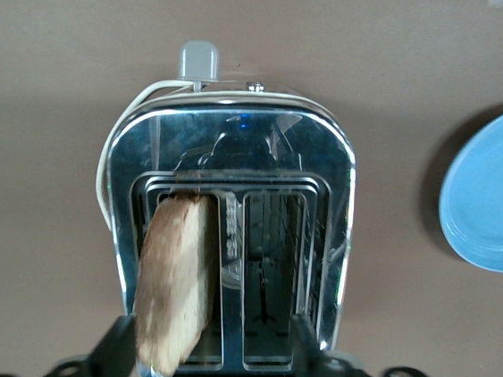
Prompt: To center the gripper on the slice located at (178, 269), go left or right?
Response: left

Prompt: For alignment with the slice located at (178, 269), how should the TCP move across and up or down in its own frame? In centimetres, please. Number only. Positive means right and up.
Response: -1.9, 2.4

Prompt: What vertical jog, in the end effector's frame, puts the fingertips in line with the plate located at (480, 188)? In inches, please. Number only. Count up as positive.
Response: 2.1

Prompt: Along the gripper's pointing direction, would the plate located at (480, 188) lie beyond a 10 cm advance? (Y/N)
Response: Y.

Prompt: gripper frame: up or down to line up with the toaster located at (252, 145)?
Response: up

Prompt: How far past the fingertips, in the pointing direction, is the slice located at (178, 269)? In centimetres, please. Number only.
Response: 1.6

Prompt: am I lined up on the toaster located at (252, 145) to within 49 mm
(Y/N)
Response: N.

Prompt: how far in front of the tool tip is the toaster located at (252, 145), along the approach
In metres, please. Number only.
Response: 0.036

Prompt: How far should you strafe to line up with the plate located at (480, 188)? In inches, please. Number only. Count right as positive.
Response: 11.1

